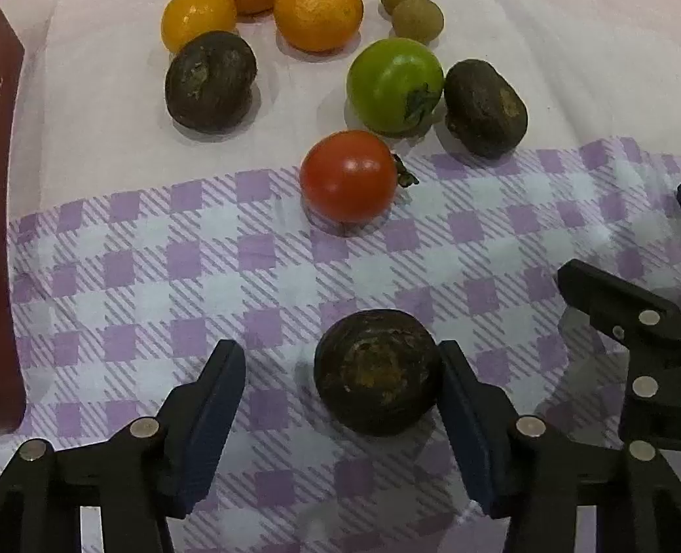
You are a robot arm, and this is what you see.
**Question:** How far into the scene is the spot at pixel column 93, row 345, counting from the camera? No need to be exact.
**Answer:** 12 centimetres

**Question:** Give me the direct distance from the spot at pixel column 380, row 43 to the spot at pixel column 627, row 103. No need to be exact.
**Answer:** 16 centimetres

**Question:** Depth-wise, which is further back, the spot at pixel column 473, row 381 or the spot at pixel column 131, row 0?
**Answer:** the spot at pixel column 131, row 0

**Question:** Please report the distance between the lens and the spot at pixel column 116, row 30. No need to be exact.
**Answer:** 17 centimetres

